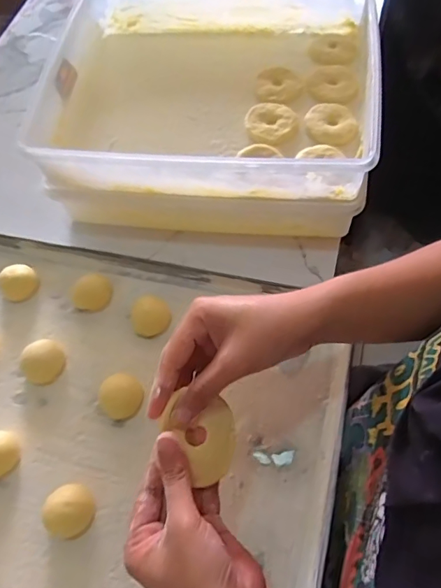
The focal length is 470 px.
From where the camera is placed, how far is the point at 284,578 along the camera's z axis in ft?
1.28

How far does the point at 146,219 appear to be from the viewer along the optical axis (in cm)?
54.8

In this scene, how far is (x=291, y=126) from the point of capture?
51.2cm

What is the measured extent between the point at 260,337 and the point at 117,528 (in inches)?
9.26

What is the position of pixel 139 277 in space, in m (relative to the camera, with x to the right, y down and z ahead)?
(-0.092, -0.019, 0.540)

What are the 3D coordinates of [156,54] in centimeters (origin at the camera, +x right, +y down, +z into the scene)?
(-8.4, -31.2, 60.7)

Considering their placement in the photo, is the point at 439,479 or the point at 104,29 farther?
the point at 104,29

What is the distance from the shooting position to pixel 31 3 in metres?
0.81

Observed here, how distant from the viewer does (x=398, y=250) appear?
4.650 feet

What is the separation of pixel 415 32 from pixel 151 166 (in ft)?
2.90

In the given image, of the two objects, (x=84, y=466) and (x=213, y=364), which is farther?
(x=84, y=466)

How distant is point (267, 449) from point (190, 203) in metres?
0.26

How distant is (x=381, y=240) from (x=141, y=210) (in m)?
1.03

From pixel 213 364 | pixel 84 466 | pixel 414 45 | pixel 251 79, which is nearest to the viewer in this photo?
pixel 213 364

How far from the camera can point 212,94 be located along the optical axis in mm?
563

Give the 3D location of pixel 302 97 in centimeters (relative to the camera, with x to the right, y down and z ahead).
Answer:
(9.4, -22.5, 53.1)

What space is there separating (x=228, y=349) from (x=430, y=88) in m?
0.95

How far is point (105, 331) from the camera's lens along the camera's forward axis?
1.681 feet

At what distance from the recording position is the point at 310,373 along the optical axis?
1.526 feet

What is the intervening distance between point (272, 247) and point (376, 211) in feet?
2.88

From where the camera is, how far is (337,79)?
538 millimetres

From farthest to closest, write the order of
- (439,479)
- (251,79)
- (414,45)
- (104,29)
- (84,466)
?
(414,45) > (104,29) > (251,79) > (84,466) > (439,479)

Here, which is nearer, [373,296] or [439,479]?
[439,479]
